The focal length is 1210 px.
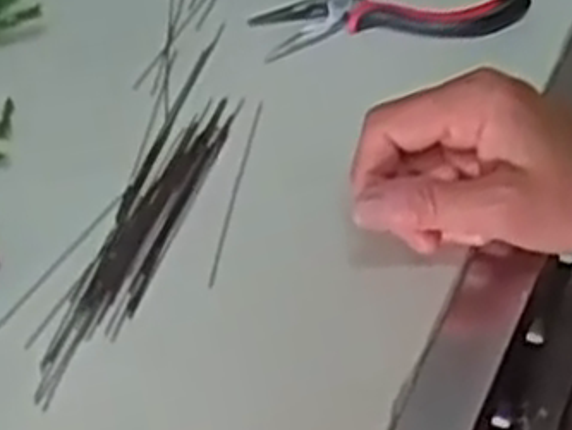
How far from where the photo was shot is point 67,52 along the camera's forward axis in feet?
1.95

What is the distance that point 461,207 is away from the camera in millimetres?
452

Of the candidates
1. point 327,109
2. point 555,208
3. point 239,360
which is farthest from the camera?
point 327,109

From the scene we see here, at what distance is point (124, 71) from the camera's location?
58.6cm

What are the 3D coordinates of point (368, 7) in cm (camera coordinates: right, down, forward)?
(3.9, -9.9, 57.0)

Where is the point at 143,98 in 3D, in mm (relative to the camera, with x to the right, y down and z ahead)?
(-68, -55, 578)

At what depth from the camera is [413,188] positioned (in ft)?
1.51

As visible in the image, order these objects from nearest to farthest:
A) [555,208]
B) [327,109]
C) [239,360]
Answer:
[555,208] → [239,360] → [327,109]

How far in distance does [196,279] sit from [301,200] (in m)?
0.06

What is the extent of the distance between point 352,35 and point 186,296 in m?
0.15

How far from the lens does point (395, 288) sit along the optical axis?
0.50 m

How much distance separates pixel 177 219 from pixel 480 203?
144mm

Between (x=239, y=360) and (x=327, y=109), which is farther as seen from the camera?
(x=327, y=109)

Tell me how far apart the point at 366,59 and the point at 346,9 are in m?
0.03

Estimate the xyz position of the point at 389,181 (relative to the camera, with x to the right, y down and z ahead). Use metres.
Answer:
(0.040, -0.013, 0.471)

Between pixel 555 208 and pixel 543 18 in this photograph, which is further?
pixel 543 18

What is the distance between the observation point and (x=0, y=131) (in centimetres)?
57.5

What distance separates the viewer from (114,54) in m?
0.59

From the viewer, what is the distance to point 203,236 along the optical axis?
52.4 centimetres

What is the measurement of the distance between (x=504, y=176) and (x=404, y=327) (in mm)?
80

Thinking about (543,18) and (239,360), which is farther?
(543,18)

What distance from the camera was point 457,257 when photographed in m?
0.50

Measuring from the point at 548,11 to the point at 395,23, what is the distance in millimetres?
73
